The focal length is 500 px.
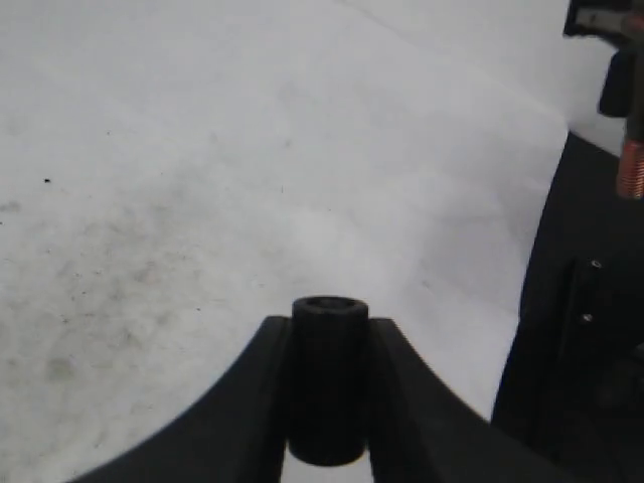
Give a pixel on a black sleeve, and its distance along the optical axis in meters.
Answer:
(330,386), 0.105 meters

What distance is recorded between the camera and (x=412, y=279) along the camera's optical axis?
1.350 feet

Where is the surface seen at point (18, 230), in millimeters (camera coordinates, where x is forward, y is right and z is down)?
(345, -209, 7)

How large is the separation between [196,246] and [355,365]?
0.29 meters

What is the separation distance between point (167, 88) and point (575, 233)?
432 mm

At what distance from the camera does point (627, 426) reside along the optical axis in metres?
0.37

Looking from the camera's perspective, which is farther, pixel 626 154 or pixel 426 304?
pixel 426 304

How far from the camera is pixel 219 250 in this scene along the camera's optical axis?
1.247 ft

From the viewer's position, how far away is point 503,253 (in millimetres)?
462

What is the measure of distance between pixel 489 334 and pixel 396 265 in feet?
0.29

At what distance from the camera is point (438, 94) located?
0.62 metres

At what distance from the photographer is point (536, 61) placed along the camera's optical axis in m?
0.61

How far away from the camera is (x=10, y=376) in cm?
28.4

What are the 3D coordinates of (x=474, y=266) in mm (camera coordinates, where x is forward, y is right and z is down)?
(441, 134, 41)

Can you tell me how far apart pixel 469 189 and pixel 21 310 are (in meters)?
0.40

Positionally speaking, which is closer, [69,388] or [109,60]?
[69,388]

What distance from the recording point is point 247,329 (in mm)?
342

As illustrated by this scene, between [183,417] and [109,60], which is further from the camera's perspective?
[109,60]
